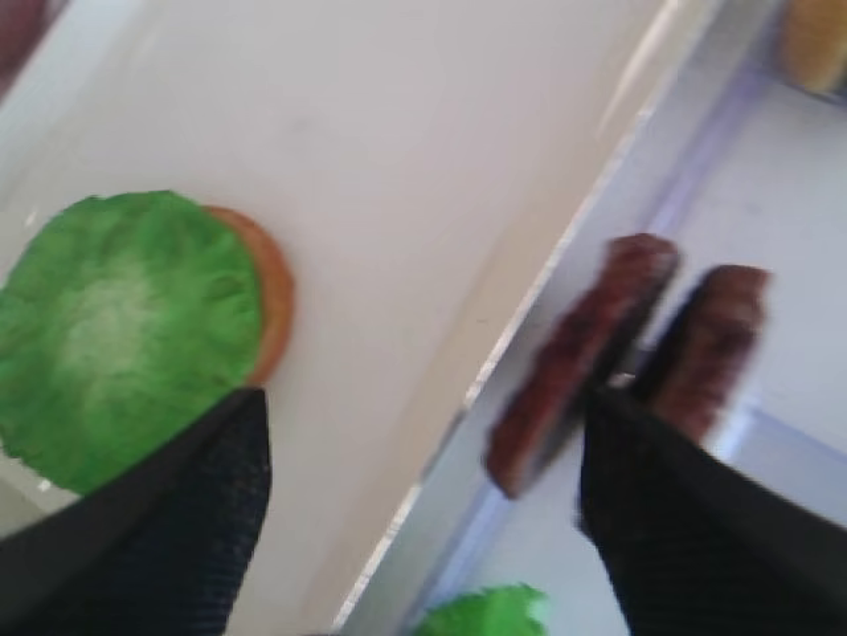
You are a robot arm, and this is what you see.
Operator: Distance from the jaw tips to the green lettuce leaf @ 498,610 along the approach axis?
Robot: 1.8 inches.
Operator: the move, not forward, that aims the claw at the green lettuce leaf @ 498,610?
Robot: 0.9 inches right, then 3.7 inches down.
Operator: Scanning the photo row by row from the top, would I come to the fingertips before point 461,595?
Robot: Yes.
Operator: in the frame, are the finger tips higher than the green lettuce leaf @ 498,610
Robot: Yes.
